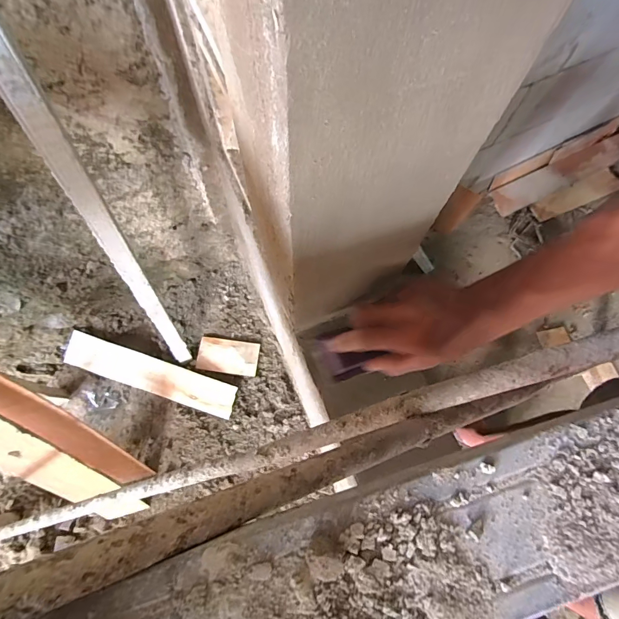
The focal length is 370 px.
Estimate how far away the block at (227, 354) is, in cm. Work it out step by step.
Edge pixels: (197, 353), (258, 361)
Actual size ≈ 18.9 cm
Apparent size = √((258 - 197)² + (361 - 353)²) = 62 px
Depth = focal length · actual size / apparent size = 370 · 18.9 / 62 = 112.8 cm
